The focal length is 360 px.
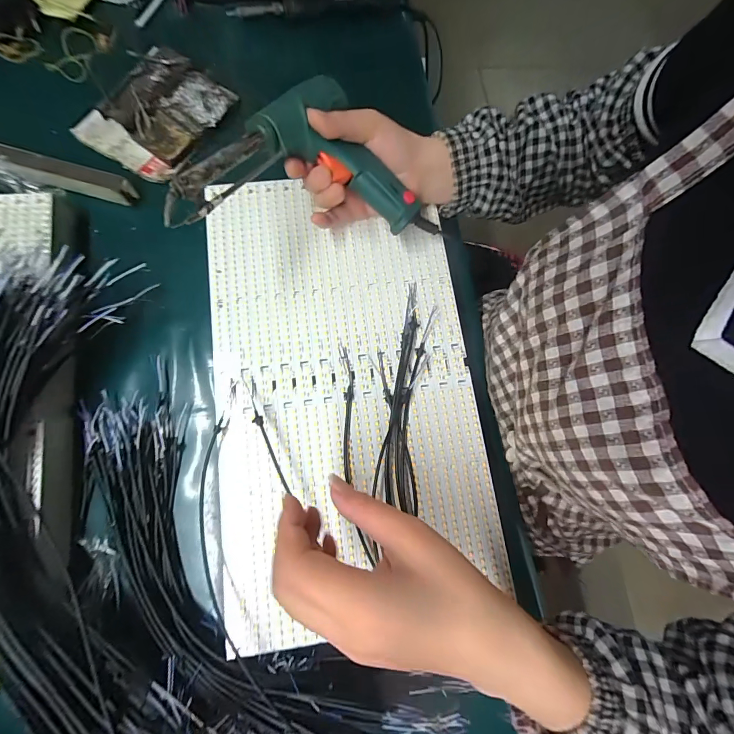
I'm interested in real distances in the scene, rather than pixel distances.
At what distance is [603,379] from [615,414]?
21 millimetres

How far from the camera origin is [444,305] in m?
0.355

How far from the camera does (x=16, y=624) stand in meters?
0.253

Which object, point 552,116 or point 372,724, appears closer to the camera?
point 372,724

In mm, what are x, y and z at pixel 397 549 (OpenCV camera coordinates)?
(16, 100, 197)

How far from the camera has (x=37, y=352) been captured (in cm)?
29.2

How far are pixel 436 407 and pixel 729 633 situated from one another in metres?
0.230

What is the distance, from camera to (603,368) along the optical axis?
0.207 meters

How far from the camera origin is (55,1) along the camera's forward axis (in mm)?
411

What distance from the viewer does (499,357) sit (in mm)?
326

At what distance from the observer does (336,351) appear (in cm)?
33.8

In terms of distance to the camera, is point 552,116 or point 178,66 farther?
point 178,66

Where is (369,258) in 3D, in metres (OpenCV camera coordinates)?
(0.002, -0.108, 0.360)

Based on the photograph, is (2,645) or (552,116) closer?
(2,645)

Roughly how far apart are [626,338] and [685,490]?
0.258ft

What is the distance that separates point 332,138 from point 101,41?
1.238 feet

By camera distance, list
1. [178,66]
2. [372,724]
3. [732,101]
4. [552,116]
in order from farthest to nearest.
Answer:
[178,66]
[552,116]
[372,724]
[732,101]

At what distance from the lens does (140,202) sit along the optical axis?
398 millimetres

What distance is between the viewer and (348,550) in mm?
273

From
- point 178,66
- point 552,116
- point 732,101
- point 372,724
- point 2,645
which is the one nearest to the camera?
point 732,101

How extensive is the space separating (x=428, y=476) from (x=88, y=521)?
309 millimetres

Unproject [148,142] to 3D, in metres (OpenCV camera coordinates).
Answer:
(-0.243, -0.251, 0.402)

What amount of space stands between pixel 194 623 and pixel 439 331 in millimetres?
331
